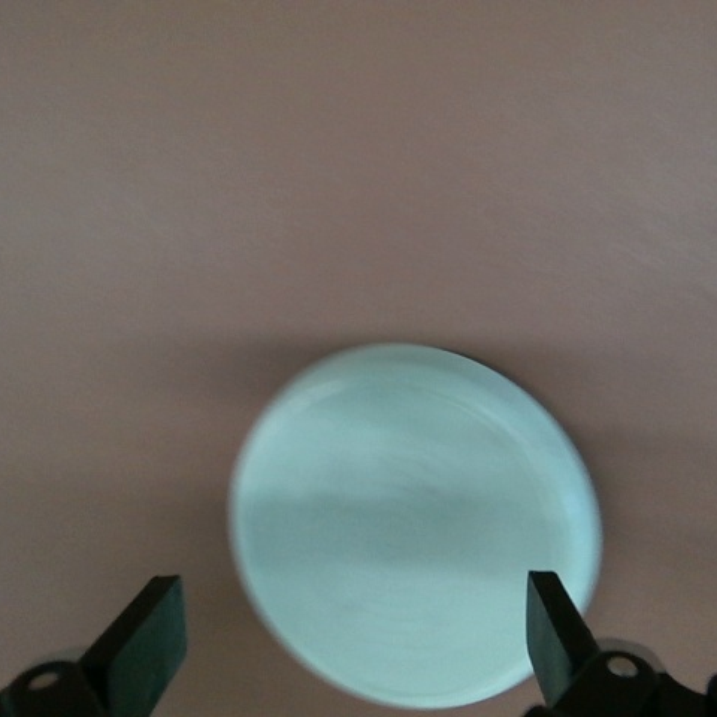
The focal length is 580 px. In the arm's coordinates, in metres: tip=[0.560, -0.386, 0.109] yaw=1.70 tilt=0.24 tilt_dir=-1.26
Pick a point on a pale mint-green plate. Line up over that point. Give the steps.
Pale mint-green plate: at (405, 484)
Where the gripper would land: (427, 469)
Error right in the image ≈ -0.010 m
Error up in the image ≈ -0.009 m
Image right, in the arm's axes = (cos(yaw), sin(yaw)) = (cos(1.70), sin(1.70)) = (-0.129, 0.992)
Image up, in the arm's axes = (-sin(yaw), cos(yaw)) = (-0.992, -0.129)
Move = error right * image right + error up * image up = -0.010 * (-0.129, 0.992) + (-0.009) * (-0.992, -0.129) = (0.010, -0.009) m
Goal = tip + move = (0.560, -0.386) + (0.010, -0.009) = (0.570, -0.395) m
Length of the move = sqrt(0.010^2 + (-0.009)^2) = 0.013 m
Already lined up (within 0.02 m)? 0.013 < 0.02, so yes
